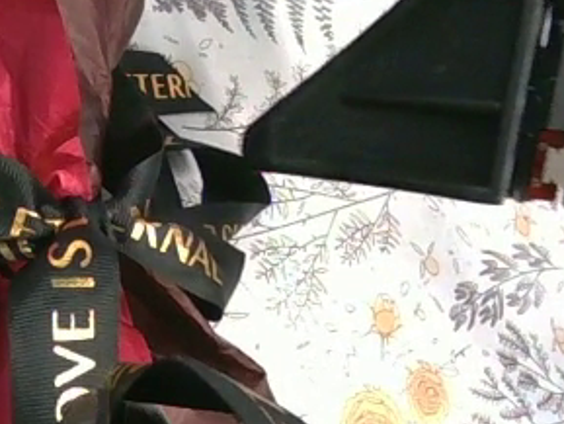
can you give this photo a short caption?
a dark ribbon bow tied around red wrapping, lying on a white surface with a floral pattern.
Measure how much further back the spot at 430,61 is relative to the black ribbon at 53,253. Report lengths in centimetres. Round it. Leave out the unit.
6
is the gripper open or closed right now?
can't tell for sure, since only one black jaw-like piece is in view.
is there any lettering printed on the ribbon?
yes, there is
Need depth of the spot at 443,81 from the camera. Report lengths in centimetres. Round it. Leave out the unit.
24
